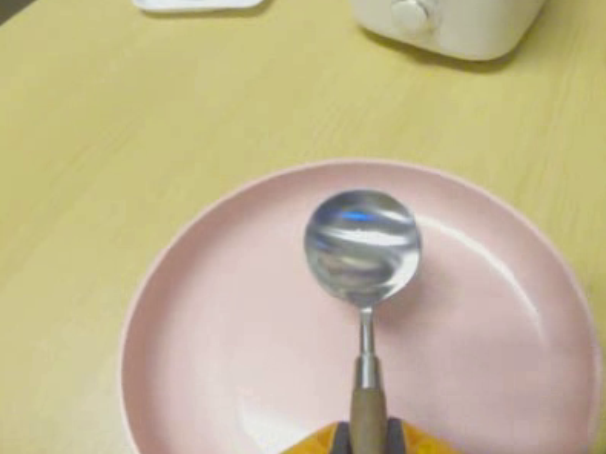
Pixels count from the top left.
Measured from the camera, the spoon @ <362, 273> is 19.1 centimetres away.
The camera depth at the pink plate @ <244, 350> is 22.5 centimetres.
The distance from the camera to the desk @ <31, 164> is 32.7 centimetres.
Along the camera's viewing axis, the spot at <80, 143> is 33.1 centimetres out.
Between the spot at <249, 40> and the spot at <195, 250>, the object deeper in the scene is the spot at <249, 40>.
Along the camera's viewing axis, the spot at <171, 13> is 41.4 centimetres out.
